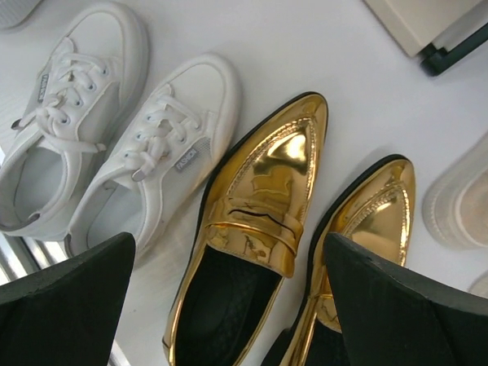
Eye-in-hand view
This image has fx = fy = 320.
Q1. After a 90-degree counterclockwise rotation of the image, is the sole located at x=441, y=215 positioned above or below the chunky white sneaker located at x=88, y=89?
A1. above

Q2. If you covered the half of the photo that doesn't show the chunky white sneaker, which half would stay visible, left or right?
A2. left

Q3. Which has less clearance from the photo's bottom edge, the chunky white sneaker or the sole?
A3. the sole

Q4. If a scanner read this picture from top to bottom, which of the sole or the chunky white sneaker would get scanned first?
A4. the chunky white sneaker

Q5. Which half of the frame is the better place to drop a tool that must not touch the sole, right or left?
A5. left

